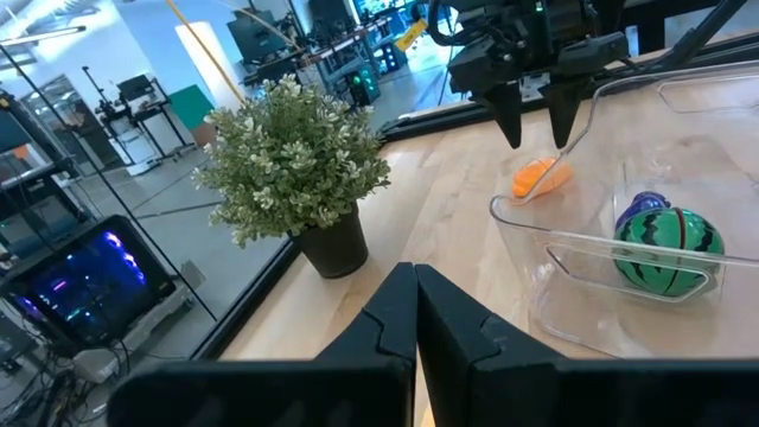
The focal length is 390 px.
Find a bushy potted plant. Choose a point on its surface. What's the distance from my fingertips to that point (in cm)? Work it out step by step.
Where the fingertips would meet: pixel (418, 284), depth ≈ 11.0 cm
Bushy potted plant: pixel (293, 167), depth ≈ 34.1 cm
Forward = object depth - fingertip depth = 34.1 - 11.0 = 23.1 cm
Right of the fingertips ≈ -8.9 cm
Down from the fingertips ≈ -6.3 cm
Straight-line distance = √(forward² + right² + down²) = √(23.1² + (-8.9)² + (-6.3)²) = 25.5 cm
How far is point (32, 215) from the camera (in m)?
2.373
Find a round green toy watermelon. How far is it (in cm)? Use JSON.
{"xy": [670, 227], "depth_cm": 24.7}
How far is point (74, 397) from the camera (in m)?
1.893
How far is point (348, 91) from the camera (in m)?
4.740
